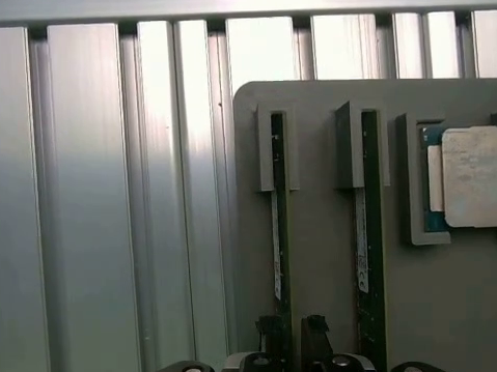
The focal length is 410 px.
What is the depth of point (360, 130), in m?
0.163
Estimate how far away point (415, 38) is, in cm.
19.6
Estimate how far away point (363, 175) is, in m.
0.163
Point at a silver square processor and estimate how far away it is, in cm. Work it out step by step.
Location: (487, 160)
Endpoints: (486, 126), (489, 226)
Apparent size = sqrt((489 - 486)**2 + (226 - 126)**2) = 100 px
True size ~ 4.3 cm
Depth = focal length * true size / apparent size = 410 * 4.3 / 100 = 17.6 cm
